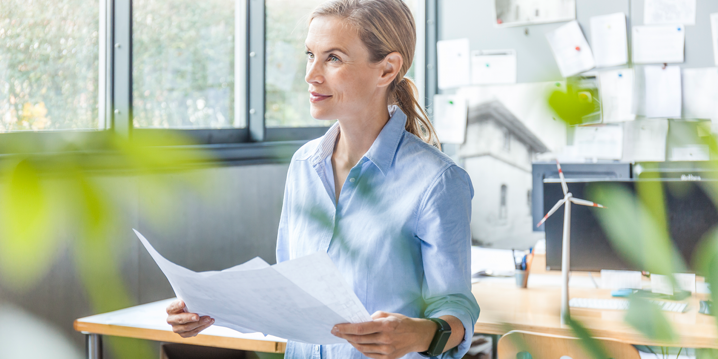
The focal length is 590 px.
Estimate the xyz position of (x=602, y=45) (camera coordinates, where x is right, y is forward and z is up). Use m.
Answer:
(1.30, 3.14, 0.71)

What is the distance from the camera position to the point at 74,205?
229mm

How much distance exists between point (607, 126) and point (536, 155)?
1.30 feet

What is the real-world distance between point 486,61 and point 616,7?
73cm

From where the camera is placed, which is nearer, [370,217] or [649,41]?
[370,217]

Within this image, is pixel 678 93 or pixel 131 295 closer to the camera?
pixel 131 295

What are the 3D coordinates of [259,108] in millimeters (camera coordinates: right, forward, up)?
(-433, 2561, 307)

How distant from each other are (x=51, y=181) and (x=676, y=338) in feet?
0.89

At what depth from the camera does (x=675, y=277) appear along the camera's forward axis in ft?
0.73

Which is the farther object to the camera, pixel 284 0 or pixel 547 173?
pixel 284 0

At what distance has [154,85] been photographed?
2.10 metres

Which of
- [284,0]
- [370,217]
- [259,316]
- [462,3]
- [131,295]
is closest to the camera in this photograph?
[370,217]

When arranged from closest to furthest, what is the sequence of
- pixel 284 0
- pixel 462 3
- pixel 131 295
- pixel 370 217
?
pixel 370 217, pixel 131 295, pixel 284 0, pixel 462 3

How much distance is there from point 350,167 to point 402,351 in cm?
37

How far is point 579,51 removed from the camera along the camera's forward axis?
313cm

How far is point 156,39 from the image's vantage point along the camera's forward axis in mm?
1926

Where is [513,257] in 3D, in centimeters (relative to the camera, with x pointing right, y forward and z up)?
(62, 236, -31)

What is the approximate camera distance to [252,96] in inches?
102

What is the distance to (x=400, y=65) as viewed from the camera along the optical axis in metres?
0.93

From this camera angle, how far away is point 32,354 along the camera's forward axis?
0.58 m

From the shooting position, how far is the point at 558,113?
200mm

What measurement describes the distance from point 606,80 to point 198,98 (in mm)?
2104

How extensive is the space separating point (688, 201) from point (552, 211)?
1.52 metres
